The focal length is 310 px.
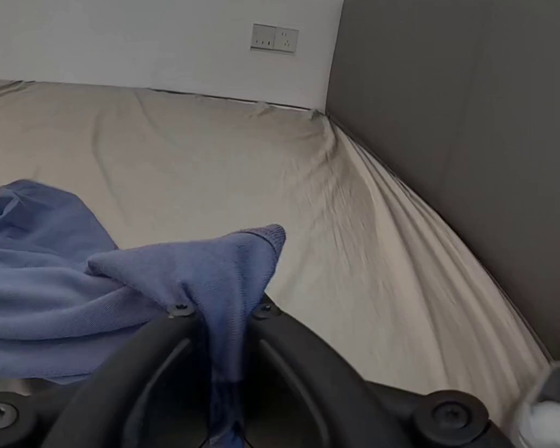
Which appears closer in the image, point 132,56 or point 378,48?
point 378,48

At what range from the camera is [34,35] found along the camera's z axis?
29.04 inches

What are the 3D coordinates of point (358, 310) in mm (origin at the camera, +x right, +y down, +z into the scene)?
(86, 94, 323)

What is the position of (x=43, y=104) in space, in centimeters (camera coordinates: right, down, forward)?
(-65.4, -30.9, 62.8)

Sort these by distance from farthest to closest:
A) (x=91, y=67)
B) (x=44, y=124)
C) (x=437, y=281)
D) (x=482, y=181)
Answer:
(x=91, y=67), (x=44, y=124), (x=482, y=181), (x=437, y=281)

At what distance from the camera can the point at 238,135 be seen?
0.616 metres

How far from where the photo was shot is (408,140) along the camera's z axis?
0.695m

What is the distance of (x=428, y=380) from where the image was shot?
26.1 centimetres

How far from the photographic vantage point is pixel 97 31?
0.802 m

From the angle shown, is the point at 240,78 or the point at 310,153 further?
the point at 240,78

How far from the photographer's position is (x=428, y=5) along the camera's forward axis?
1.709ft

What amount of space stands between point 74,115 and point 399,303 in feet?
2.500

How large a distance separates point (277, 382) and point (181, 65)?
3.713 feet

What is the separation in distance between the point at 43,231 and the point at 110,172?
0.587ft

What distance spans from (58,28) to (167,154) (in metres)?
0.861

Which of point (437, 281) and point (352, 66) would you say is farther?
point (352, 66)

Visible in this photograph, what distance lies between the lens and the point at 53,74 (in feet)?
2.822

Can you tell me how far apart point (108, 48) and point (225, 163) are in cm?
80.7

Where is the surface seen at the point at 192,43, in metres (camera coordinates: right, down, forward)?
(-0.296, -0.632, 0.917)

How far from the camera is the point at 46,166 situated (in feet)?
1.384

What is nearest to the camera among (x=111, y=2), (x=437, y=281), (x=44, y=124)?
(x=437, y=281)

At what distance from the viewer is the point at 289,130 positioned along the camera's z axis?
67.3cm

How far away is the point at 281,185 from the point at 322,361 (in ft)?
1.408
